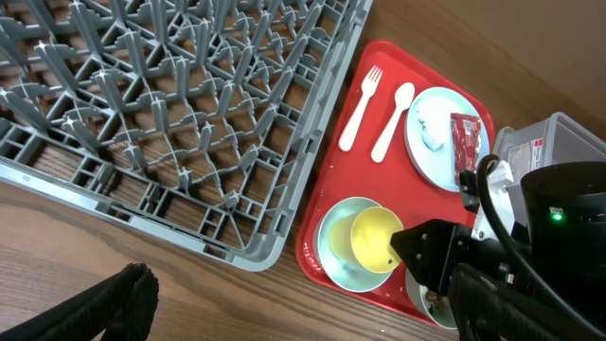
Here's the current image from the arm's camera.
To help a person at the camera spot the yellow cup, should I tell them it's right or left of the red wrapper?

left

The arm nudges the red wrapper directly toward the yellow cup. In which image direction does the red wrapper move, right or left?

left

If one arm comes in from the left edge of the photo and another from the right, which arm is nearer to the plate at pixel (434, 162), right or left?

right

